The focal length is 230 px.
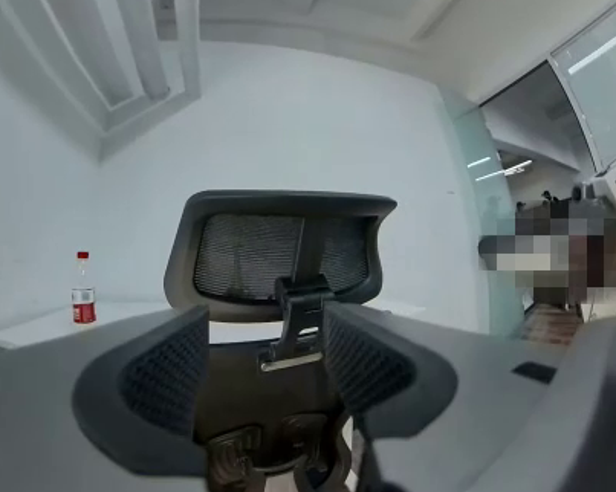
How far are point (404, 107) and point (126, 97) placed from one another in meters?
1.990

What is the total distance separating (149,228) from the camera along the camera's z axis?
92.4cm

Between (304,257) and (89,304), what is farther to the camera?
(89,304)

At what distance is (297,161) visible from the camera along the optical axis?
1.222 m

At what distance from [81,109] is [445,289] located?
2368 mm

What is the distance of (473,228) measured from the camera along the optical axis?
1.742m

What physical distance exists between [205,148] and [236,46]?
85.2 centimetres

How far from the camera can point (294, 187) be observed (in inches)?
47.40

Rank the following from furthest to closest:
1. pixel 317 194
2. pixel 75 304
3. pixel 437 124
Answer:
pixel 437 124, pixel 75 304, pixel 317 194

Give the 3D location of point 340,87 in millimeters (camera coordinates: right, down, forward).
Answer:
(269, -1093, 1392)

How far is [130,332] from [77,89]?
1254mm

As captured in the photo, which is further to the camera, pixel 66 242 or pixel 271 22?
pixel 271 22

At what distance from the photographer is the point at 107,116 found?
83.0 cm

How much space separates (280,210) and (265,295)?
12.5 centimetres

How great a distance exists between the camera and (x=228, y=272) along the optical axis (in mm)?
281

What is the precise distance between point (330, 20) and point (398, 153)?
1.557m

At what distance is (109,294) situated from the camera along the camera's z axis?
836 millimetres

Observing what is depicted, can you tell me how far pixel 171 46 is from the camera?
0.967 meters

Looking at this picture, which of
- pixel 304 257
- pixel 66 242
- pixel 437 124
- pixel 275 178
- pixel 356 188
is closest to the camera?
pixel 304 257

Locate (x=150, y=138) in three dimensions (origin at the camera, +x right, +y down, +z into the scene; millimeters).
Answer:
(-818, -543, 930)

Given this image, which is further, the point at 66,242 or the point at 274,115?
the point at 274,115

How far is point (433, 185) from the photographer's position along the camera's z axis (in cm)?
160.4

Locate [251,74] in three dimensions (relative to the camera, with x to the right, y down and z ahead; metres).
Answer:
(-0.326, -1.079, 1.158)
